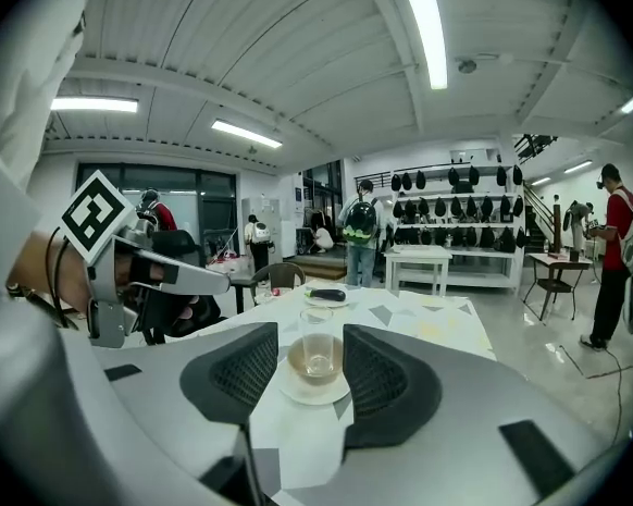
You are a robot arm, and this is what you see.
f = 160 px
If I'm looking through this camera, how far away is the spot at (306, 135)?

The camera is 102.8 in from the spot at (306, 135).

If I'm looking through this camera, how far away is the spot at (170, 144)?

The camera is 83.5 in from the spot at (170, 144).

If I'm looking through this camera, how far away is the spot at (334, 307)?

The camera is 22.4 in from the spot at (334, 307).

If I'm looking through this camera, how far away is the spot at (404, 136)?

The camera is 97.2 in from the spot at (404, 136).

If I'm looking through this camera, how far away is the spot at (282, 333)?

The camera is 17.0 in from the spot at (282, 333).

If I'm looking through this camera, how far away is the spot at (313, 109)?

The camera is 79.2 in from the spot at (313, 109).

